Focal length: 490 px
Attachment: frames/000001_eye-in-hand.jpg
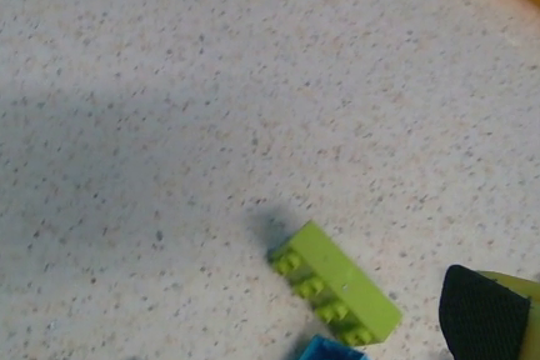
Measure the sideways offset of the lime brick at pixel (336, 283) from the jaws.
right by 6.3 cm
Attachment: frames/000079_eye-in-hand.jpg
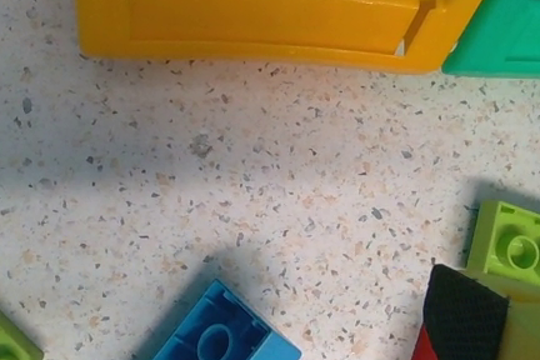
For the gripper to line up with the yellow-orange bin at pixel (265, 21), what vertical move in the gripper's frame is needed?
up by 3.1 cm
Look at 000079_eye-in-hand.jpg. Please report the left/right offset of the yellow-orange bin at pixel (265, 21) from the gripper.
right by 1.7 cm
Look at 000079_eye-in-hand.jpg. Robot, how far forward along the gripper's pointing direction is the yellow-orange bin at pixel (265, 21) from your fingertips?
~7.8 cm
